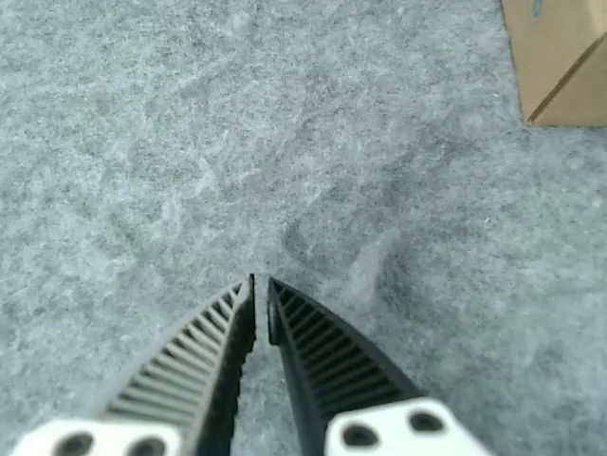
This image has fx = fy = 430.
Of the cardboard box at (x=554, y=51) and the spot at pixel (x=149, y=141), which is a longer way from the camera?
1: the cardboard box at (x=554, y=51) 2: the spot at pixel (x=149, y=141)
2: the spot at pixel (x=149, y=141)
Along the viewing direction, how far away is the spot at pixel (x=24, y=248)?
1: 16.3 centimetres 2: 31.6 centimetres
1: 16.3 centimetres
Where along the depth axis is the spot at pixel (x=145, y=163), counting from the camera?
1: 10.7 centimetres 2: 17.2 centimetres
2: 17.2 centimetres
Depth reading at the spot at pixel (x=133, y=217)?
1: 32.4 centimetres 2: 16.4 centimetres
2: 16.4 centimetres
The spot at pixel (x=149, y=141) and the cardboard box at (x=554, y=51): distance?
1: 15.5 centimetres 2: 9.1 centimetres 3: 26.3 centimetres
1: 15.5 centimetres
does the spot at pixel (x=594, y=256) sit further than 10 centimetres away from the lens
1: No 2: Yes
2: Yes
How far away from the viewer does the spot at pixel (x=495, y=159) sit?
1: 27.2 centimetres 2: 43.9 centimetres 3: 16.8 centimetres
3: 16.8 centimetres
